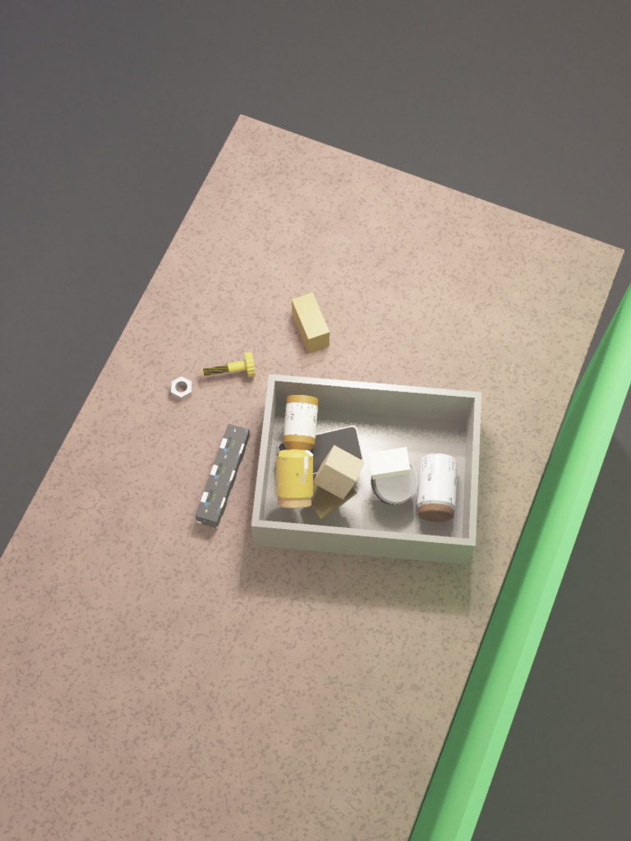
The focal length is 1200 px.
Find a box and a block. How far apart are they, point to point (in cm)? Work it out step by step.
Box: pixel (338, 472), depth ≈ 214.2 cm
Block: pixel (389, 463), depth ≈ 219.7 cm
Gap across the image ≈ 9.5 cm
Depth gap = 219.7 − 214.2 = 5.5 cm
Total distance = √(gap across the image² + depth gap²) = √(9.5² + 5.5²) = 11.0 cm
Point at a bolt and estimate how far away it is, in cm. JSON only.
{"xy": [233, 367], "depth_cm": 235.6}
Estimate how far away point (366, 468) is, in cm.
230.8
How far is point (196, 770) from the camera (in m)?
2.091
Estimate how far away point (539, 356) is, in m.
2.406
